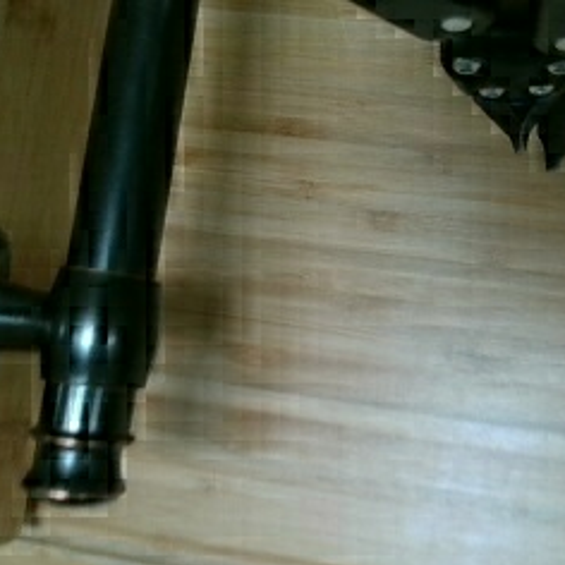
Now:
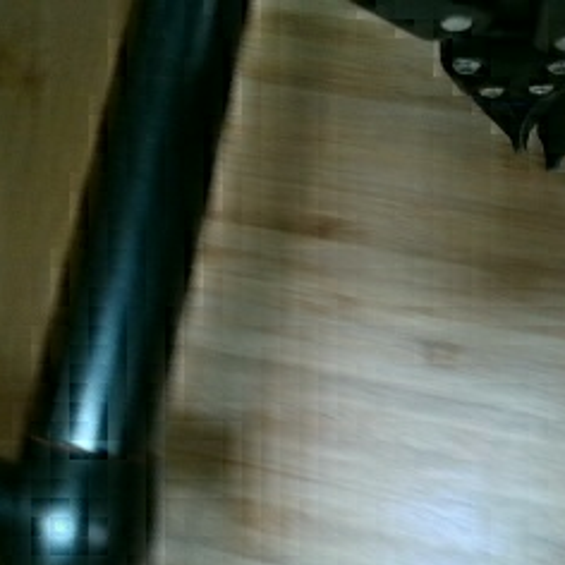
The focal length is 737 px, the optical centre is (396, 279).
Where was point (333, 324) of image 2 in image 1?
[298, 204]
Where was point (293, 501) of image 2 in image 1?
[276, 342]
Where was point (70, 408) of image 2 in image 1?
[89, 247]
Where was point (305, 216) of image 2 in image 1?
[270, 120]
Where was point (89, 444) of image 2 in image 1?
[104, 272]
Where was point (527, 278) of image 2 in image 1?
[448, 155]
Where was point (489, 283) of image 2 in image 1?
[418, 162]
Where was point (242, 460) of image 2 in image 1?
[234, 314]
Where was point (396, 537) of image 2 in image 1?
[354, 362]
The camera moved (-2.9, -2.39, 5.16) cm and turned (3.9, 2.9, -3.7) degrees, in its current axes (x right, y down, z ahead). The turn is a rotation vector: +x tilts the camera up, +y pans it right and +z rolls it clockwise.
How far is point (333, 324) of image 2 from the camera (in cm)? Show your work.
Match in image 1: (298, 204)
Lens distortion: small
Without the rotation = (298, 204) rotated by (-3.9, -2.9, 3.7) degrees = (264, 247)
Parallax in y = 247 − 324 = -77 px
Pixels from centre = 247 − 279 = -32 px
Depth = (focal length × move down − pixels from centre × move ahead) / parallax = (737 × (-2.39) − (-32) × 5.16) / (-77) = (-1761.43 − (-165.12)) / (-77) = -1596.31 / (-77) = 20.7 cm
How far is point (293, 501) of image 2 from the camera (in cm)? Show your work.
Match in image 1: (276, 342)
Lens distortion: small
Without the rotation = (276, 342) rotated by (-3.9, -2.9, 3.7) degrees = (231, 384)
Parallax in y = 384 − 501 = -117 px
Pixels from centre = 384 − 279 = 105 px
Depth = (focal length × move down − pixels from centre × move ahead) / parallax = (737 × (-2.39) − 105 × 5.16) / (-117) = (-1761.43 − 541.8) / (-117) = -2303.23 / (-117) = 19.7 cm
